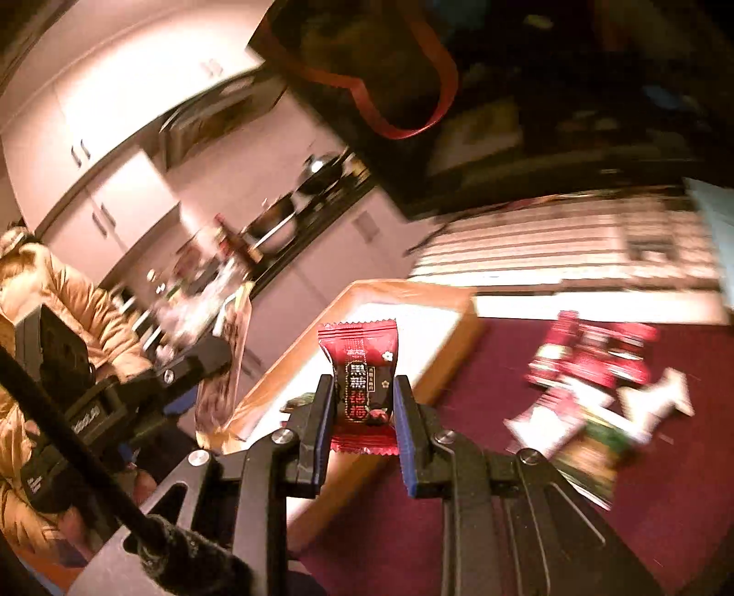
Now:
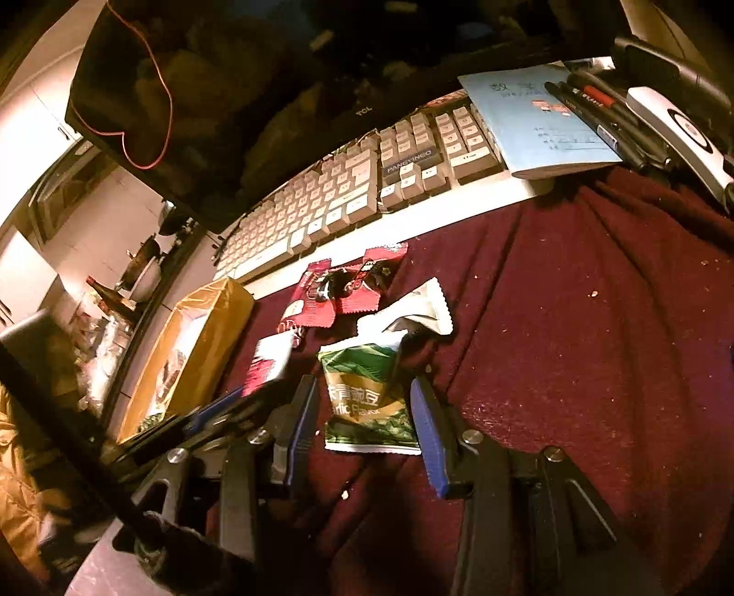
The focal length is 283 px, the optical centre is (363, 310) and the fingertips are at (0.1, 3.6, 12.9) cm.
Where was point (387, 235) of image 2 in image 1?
[637, 312]
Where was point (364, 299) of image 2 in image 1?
[631, 370]
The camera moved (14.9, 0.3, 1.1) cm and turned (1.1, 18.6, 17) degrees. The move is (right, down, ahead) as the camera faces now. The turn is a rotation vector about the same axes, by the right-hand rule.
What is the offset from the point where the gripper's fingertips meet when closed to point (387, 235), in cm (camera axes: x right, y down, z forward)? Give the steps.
Same point in image 1: (637, 312)
Lens distortion: too large to triangulate
Depth by eye ≈ 21.5 cm
Right of the camera ≈ 1.9 cm
Down from the camera ≈ -5.9 cm
From the fingertips = (right, down, depth) - fingertips = (1.9, -5.9, 21.5) - (0.1, 3.6, 12.9) = (1.8, -9.5, 8.6) cm
Would closing now pinch that exact spot? no
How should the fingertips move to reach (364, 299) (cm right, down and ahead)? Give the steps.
Same point in image 1: (631, 370)
Lens distortion: too large to triangulate
Depth by eye ≈ 17.0 cm
Right of the camera = (x - centre x) × depth / focal length = (364 - 363) × 17.0 / 283 = 0.1 cm
Down from the camera = (y - centre y) × depth / focal length = (299 - 310) × 17.0 / 283 = -0.7 cm
From the fingertips = (right, down, depth) - fingertips = (0.1, -0.7, 17.0) - (0.1, 3.6, 12.9) = (0.0, -4.3, 4.1) cm
Would closing now pinch that exact spot? no
